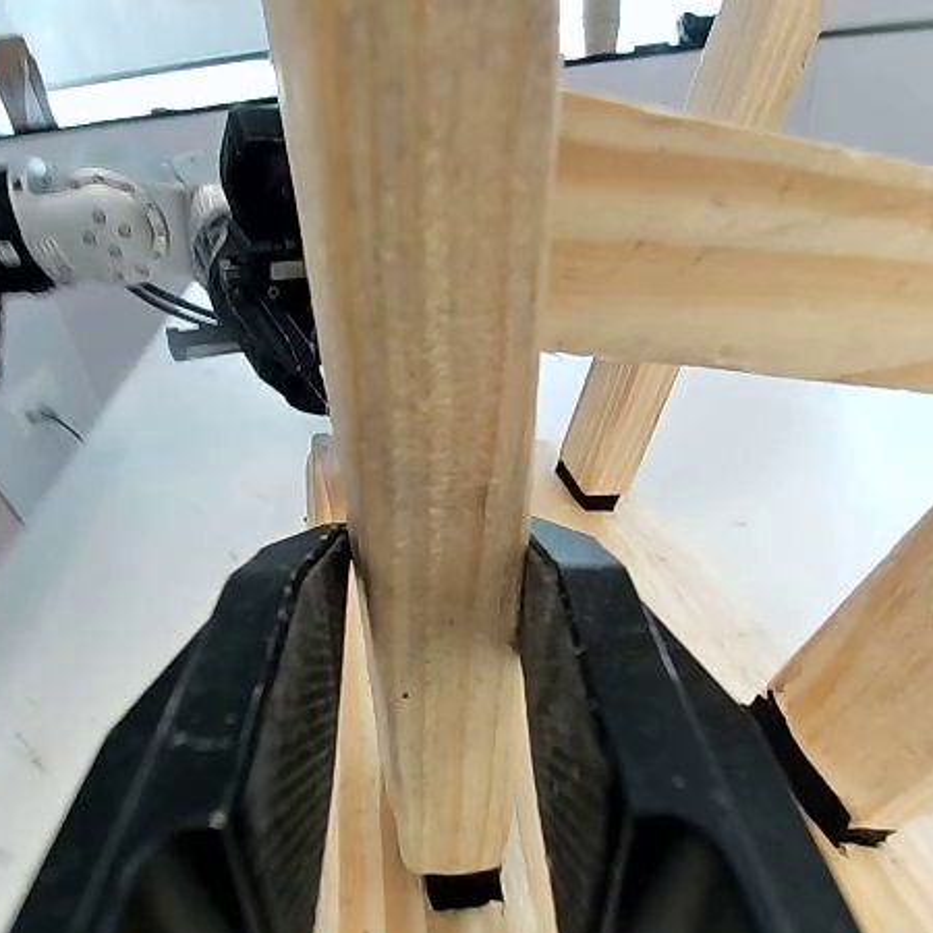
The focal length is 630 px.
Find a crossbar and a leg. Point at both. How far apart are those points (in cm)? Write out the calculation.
Crossbar: at (780, 251), depth ≈ 9.0 cm
Leg: at (417, 312), depth ≈ 7.1 cm
Offset across the image ≈ 5.3 cm
Depth offset = 9.0 − 7.1 = 1.9 cm
Distance = √(offset across the image² + depth offset²) = √(5.3² + 1.9²) = 5.6 cm
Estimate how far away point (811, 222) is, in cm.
8.9
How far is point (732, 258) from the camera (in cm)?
8.8
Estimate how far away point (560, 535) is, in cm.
9.1
